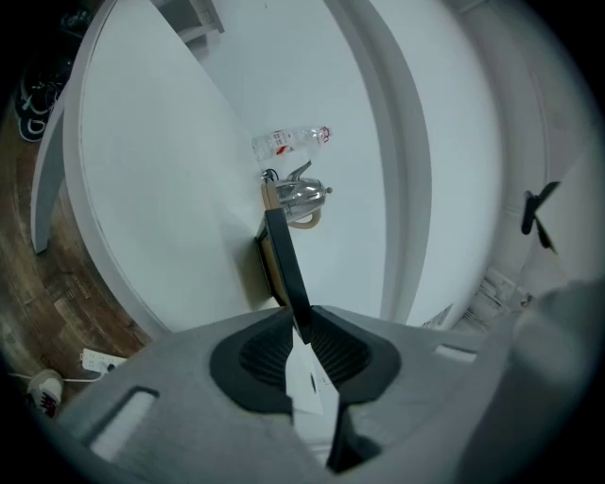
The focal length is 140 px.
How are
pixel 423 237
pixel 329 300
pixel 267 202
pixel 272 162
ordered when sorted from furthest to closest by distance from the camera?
pixel 329 300 > pixel 423 237 > pixel 272 162 > pixel 267 202

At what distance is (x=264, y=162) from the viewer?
50.1 centimetres

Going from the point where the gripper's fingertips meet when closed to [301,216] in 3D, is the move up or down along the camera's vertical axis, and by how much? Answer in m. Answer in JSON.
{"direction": "up", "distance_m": 0.138}

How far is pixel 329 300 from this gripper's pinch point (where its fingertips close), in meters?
0.821

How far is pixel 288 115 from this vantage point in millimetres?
456

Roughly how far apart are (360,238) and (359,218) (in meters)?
0.109

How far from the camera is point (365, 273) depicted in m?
0.807

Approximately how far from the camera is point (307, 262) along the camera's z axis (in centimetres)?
71.7

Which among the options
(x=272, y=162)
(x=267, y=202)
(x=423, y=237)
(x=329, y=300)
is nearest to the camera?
(x=267, y=202)

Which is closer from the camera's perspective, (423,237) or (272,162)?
(272,162)

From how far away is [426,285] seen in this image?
28.91 inches

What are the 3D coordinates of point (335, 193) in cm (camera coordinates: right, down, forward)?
(14.5, -21.1, 60.5)

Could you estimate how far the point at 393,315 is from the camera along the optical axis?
104.9 centimetres

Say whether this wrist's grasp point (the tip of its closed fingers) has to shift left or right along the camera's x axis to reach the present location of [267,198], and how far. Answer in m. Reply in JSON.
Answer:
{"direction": "left", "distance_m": 0.114}

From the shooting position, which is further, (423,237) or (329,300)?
(329,300)

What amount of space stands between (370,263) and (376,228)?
21.4 cm

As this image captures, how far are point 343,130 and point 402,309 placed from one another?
1.241m

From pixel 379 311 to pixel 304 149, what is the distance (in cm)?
121.7

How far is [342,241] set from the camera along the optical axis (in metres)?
0.702

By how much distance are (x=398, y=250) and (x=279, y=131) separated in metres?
0.882

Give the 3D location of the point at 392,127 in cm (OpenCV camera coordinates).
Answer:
(43.3, -54.6, 50.6)

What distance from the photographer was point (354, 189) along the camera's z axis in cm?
60.8

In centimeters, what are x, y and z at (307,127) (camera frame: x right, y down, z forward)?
(2.1, -44.6, 47.2)

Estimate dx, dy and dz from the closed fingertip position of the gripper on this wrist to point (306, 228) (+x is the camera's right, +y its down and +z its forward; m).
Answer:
(0.010, -0.104, 0.459)

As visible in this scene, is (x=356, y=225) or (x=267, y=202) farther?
(x=356, y=225)

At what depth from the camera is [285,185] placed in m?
0.427

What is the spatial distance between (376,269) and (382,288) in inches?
7.89
